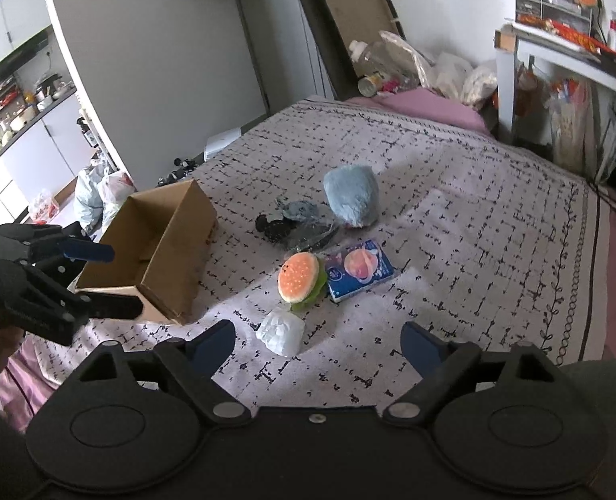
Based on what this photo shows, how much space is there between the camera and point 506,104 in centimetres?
52.5

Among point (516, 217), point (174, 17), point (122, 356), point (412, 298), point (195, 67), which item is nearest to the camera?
point (122, 356)

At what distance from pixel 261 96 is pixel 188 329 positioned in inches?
65.59

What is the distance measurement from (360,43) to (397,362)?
0.821 metres

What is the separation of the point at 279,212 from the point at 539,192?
434mm

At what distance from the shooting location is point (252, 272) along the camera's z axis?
0.399 meters

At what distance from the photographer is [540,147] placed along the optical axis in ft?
2.396

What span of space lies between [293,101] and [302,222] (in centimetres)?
135.1

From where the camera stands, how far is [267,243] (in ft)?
1.409

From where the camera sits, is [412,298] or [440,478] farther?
[412,298]

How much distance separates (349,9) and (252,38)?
90.2 cm

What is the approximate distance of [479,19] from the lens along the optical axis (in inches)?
24.27

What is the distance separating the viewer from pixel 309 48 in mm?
1190

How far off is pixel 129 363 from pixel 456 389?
91 mm

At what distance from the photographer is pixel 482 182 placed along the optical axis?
410 mm

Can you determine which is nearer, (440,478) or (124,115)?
(440,478)

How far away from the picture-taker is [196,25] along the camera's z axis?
113.0cm

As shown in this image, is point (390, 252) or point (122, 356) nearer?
point (122, 356)

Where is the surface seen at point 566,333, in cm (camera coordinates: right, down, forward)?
(29.2, 9.5, 23.3)

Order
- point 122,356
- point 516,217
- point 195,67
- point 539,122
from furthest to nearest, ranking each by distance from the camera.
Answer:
1. point 195,67
2. point 539,122
3. point 516,217
4. point 122,356

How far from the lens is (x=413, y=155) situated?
497 mm

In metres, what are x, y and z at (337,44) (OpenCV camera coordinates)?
(0.080, -0.592, 0.710)

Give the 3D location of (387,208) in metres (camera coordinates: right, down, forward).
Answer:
(0.116, -0.060, 0.424)
